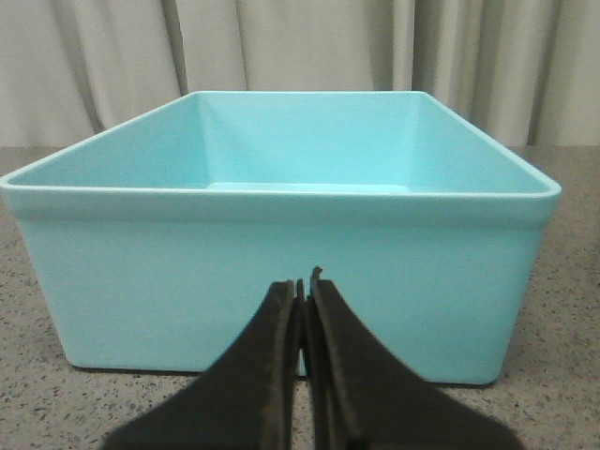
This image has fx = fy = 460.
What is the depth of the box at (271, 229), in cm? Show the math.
Physical size ≈ 21.7 cm
Edges: (18, 219), (539, 241)
Size in pixels = √((539 - 18)² + (241 - 219)²) = 521 px
Distance = focal length · physical size / size in pixels = 460 · 21.7 / 521 = 19.2 cm
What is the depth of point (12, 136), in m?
0.685
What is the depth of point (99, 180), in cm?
28.3
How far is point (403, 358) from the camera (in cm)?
21.5
